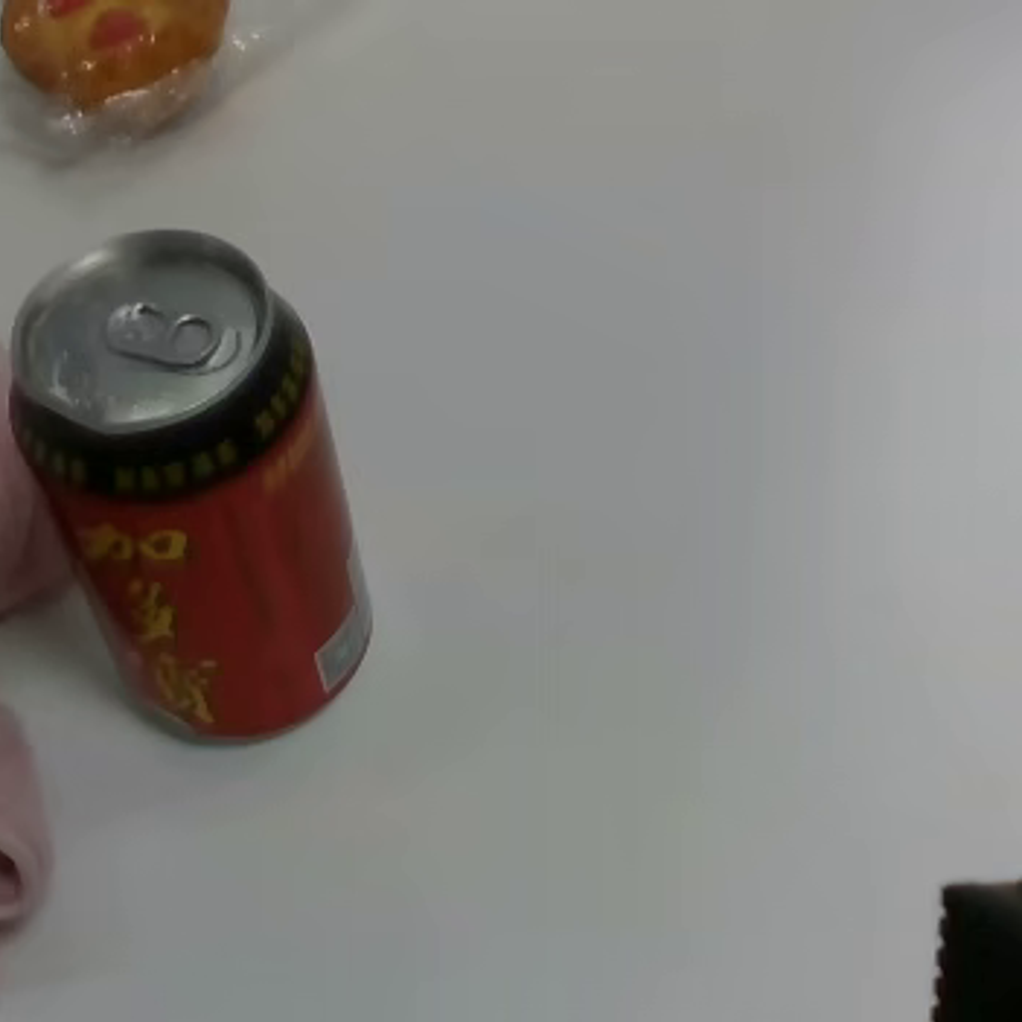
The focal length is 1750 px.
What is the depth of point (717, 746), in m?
0.39
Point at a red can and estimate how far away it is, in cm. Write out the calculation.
Location: (167, 414)
Endpoints: (70, 544), (327, 428)
Size in the image = √((327 − 70)² + (544 − 428)²) = 282 px
True size ≈ 5.3 cm
Distance = focal length × true size / size in the image = 1750 × 5.3 / 282 = 32.9 cm
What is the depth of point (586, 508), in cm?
44.0
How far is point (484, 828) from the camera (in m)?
0.39
